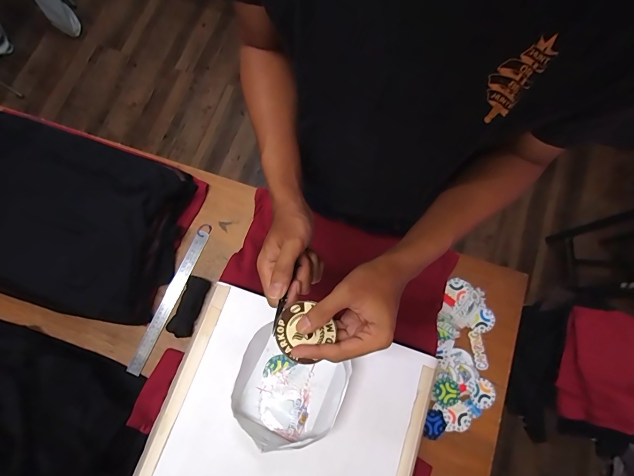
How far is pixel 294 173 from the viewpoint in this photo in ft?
1.394

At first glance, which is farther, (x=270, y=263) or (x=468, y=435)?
(x=468, y=435)

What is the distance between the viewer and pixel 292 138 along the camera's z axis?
438mm

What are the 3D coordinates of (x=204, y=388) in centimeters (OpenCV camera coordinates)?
(-18.1, 24.2, 53.5)

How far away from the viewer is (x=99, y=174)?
2.462ft

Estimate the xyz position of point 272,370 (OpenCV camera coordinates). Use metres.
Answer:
(-0.072, 0.214, 0.535)

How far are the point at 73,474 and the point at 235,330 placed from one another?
0.314 metres

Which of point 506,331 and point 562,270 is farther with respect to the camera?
point 562,270

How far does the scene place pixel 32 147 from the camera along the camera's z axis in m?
0.739

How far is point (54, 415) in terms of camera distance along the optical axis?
1.746 feet

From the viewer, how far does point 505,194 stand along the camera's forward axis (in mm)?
389

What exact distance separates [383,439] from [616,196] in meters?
1.963

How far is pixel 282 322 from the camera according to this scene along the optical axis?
34.5cm

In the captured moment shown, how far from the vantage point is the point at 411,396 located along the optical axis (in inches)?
21.12

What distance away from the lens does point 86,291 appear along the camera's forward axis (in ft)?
2.100

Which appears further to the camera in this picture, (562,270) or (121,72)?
(121,72)

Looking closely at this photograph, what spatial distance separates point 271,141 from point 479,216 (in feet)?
0.889

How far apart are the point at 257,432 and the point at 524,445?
4.925 feet

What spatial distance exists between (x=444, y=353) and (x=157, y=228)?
0.658m

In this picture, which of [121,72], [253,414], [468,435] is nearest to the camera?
[253,414]

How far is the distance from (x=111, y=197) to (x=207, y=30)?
1559mm

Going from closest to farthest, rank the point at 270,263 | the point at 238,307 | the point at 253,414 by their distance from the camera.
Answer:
the point at 270,263 → the point at 253,414 → the point at 238,307

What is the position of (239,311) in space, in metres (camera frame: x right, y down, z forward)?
(-0.134, 0.127, 0.573)
